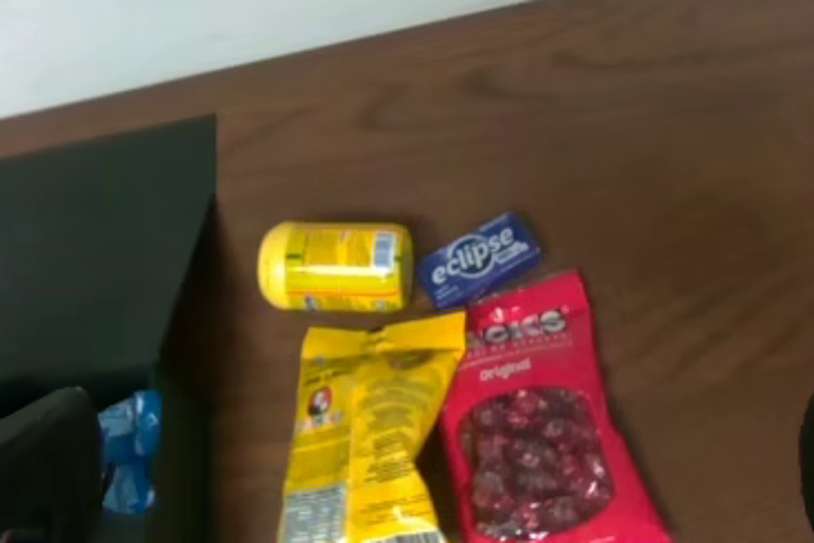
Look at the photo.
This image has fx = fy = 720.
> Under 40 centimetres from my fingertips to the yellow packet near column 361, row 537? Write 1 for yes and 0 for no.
1
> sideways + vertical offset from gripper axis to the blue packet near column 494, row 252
3.3 centimetres right and 16.8 centimetres down
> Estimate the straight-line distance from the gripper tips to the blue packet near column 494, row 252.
38.2 centimetres
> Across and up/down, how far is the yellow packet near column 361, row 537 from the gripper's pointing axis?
4.2 centimetres left and 24.8 centimetres down
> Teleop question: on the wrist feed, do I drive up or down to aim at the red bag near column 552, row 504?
Down
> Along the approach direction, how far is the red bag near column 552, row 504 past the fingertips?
20.4 centimetres
